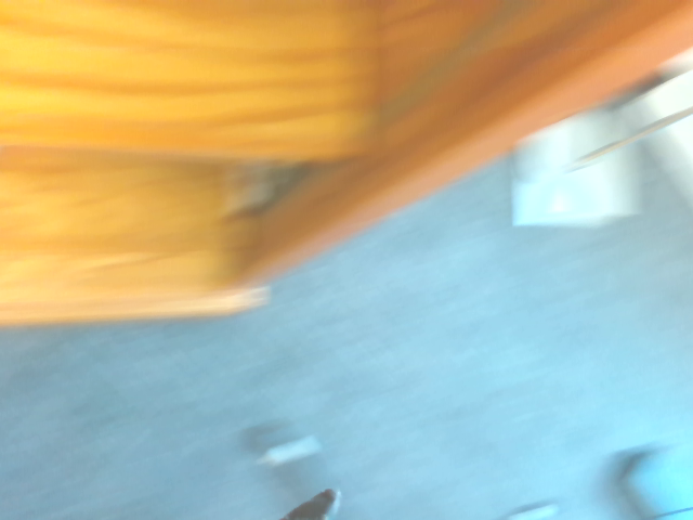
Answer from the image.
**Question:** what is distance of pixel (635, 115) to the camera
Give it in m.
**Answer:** 1.262 m.

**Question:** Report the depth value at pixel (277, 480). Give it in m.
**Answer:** I'd say 0.956 m.

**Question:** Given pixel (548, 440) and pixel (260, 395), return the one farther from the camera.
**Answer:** I think pixel (548, 440).

